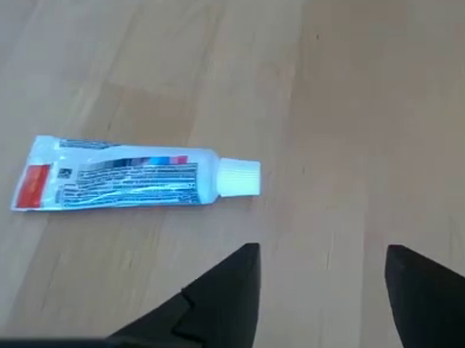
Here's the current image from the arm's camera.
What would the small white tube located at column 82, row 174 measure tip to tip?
Roughly 10.2 cm.
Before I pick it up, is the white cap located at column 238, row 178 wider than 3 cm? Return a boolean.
false
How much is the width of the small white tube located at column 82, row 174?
Something like 2.7 cm.
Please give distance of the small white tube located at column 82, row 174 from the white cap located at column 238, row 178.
It comes to 6.7 cm.
